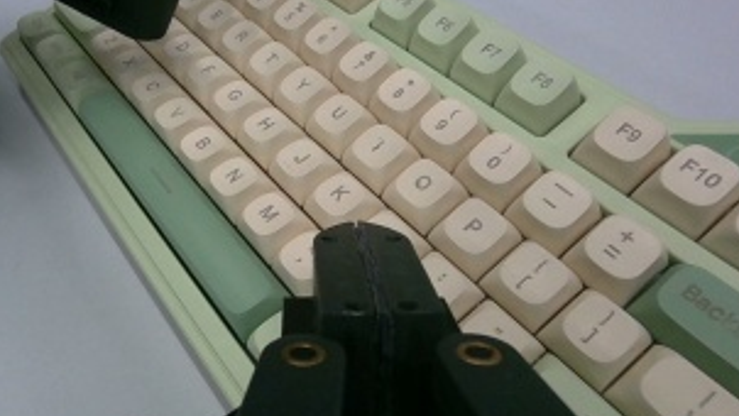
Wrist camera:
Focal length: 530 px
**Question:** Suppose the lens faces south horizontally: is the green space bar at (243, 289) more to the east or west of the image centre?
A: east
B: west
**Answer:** A: east

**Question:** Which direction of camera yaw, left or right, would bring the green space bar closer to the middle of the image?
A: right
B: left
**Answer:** B: left

